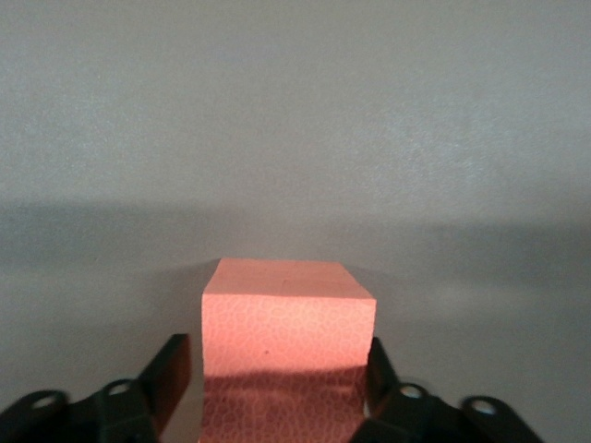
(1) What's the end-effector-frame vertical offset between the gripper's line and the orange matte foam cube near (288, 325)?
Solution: Up 31 millimetres
